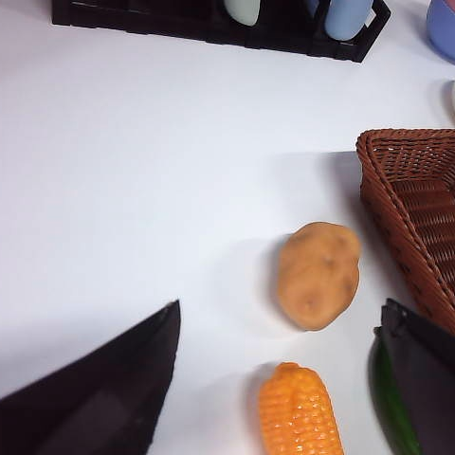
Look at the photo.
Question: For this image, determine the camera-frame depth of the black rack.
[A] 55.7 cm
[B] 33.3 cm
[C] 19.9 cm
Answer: [A]

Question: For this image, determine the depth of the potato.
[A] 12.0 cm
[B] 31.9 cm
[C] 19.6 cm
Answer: [B]

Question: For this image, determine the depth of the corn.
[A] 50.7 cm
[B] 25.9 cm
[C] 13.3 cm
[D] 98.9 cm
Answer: [B]

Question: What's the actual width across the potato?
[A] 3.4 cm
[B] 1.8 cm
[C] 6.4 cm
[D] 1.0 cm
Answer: [C]

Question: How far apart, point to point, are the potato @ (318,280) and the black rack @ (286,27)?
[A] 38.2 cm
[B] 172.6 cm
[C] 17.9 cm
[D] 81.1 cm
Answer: [A]

